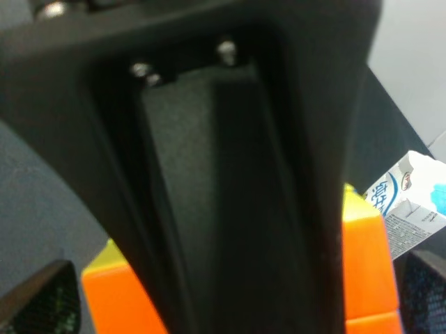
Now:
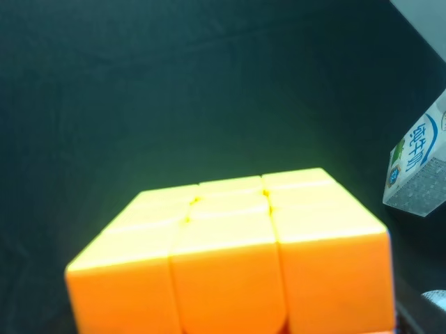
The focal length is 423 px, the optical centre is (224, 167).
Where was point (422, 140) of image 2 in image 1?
[383, 196]
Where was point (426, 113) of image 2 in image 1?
[389, 172]
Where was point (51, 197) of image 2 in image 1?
[21, 213]
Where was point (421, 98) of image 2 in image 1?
[386, 156]
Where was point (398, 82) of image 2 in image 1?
[366, 139]
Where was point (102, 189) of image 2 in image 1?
[74, 210]
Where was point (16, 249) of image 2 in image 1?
out of view
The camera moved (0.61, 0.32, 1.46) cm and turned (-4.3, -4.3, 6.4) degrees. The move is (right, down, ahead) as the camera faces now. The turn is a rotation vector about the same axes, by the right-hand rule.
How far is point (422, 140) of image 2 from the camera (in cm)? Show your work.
Match in image 1: (383, 196)
Lens distortion: small
Corrected for the turn = (383, 196) rotated by (4.3, 4.3, -6.4) degrees = (421, 144)
Parallax in y = 144 - 140 = 4 px, too small to triangulate
Estimated depth ~ 36.5 cm
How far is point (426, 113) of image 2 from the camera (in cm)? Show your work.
Match in image 1: (389, 172)
Lens distortion: small
Corrected for the turn = (389, 172) rotated by (4.3, 4.3, -6.4) degrees = (425, 119)
Parallax in y = 119 - 113 = 6 px, too small to triangulate
Estimated depth ~ 37.7 cm
